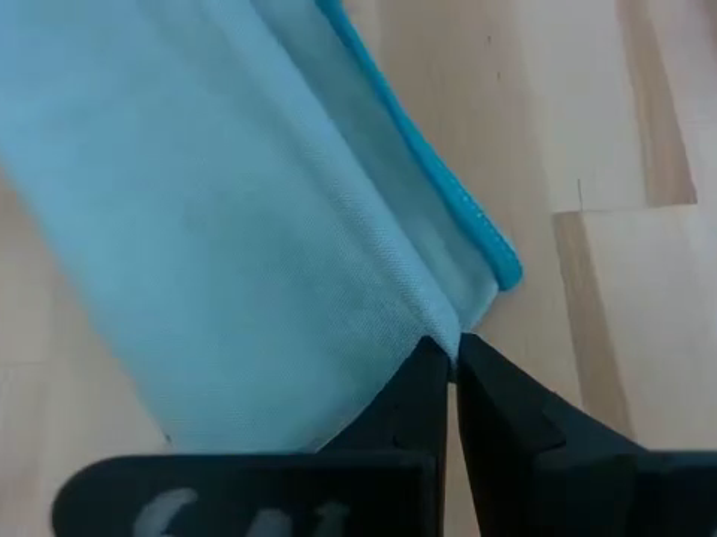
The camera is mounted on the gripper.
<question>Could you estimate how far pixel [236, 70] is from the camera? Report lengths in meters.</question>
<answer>Roughly 0.140 m from the viewpoint.</answer>
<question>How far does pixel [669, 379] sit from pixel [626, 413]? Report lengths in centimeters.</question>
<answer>It comes to 1.5 cm.</answer>
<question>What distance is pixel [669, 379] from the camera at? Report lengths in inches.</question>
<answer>4.6 in.</answer>
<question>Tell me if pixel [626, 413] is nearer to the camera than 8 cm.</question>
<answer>no</answer>
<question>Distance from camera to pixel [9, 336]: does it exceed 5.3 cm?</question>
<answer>yes</answer>
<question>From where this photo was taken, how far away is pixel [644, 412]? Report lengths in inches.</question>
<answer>It's roughly 4.6 in from the lens.</answer>
